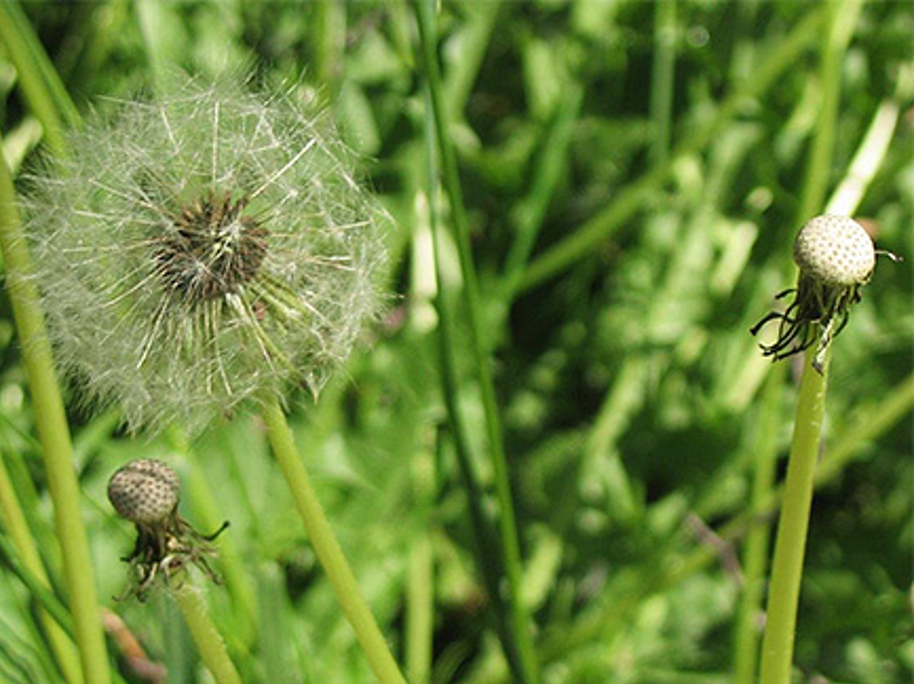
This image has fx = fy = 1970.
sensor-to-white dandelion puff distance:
247 mm
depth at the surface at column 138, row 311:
255 mm
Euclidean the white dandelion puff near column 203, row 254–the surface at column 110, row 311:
18 mm
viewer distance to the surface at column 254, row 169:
263 mm
